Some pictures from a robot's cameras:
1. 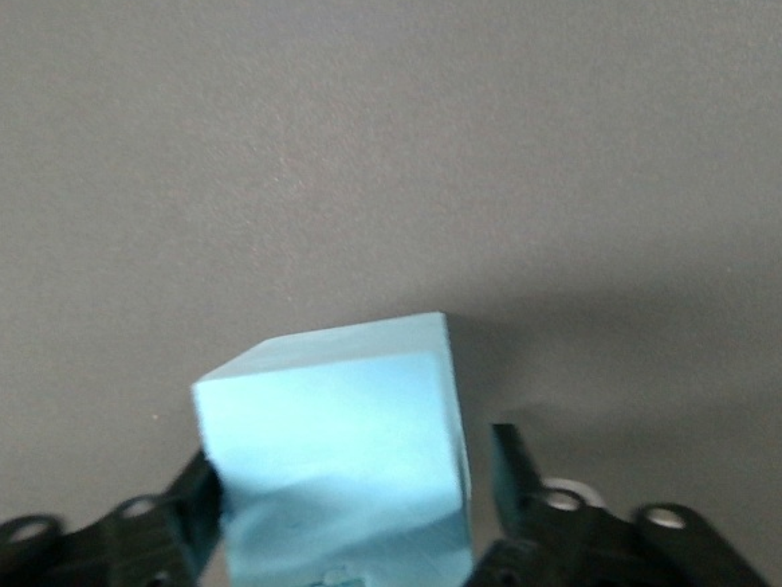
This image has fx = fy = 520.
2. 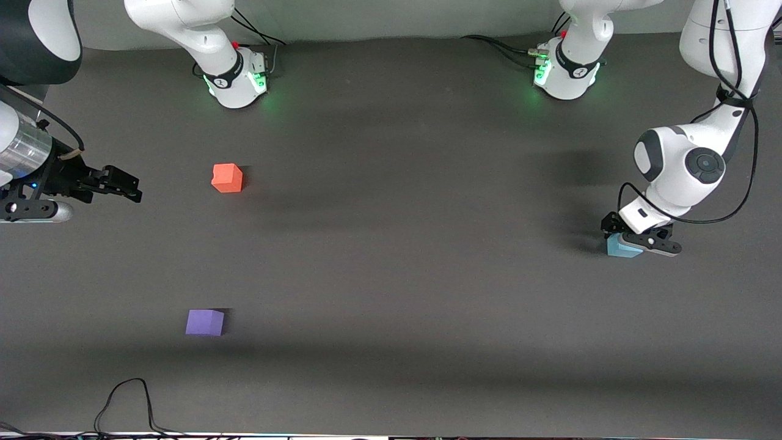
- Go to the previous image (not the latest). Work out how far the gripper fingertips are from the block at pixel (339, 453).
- 5.0 centimetres
